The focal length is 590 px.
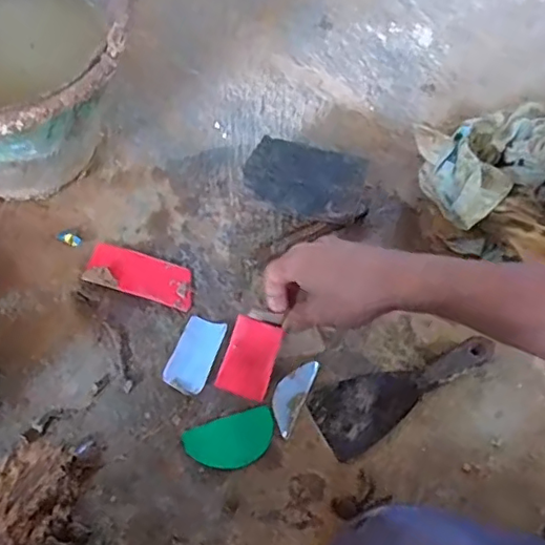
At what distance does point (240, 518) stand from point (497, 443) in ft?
0.81

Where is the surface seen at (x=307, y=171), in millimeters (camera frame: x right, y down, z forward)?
(32, -99, 609)

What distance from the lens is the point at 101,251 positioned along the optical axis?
0.59 m

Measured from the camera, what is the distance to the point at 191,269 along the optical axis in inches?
23.61

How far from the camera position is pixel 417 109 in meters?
0.76

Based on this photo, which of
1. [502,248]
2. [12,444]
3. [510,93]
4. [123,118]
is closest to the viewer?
[12,444]

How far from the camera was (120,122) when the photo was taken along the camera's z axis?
2.231 feet

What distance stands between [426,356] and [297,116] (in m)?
0.32

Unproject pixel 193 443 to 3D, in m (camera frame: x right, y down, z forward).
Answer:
(-0.070, 0.153, 0.517)

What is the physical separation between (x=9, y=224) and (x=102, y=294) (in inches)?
4.99

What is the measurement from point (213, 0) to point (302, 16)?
118mm

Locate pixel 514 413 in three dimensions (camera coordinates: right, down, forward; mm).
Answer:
(224, 133, 580)

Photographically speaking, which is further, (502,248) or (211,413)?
(502,248)

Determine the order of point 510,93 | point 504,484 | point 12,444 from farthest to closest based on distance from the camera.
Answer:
point 510,93, point 504,484, point 12,444

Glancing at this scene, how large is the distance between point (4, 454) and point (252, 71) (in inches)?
20.74

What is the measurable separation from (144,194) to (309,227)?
0.18 meters

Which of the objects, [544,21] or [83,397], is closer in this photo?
[83,397]

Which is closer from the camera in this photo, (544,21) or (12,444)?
(12,444)

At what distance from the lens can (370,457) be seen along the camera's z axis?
53.7 cm

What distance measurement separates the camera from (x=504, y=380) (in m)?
0.59

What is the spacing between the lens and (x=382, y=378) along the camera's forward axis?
572mm

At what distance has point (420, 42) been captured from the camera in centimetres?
81.0

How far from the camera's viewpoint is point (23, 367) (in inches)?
20.58
